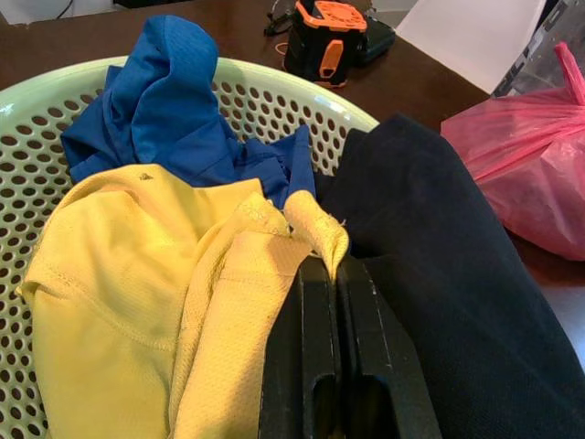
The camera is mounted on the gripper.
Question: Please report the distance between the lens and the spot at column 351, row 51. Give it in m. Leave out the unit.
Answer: 0.420

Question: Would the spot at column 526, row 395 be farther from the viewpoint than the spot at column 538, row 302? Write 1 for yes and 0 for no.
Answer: 0

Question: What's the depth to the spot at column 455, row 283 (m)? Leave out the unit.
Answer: 0.124

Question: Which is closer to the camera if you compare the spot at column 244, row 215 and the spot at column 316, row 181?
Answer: spot at column 244, row 215

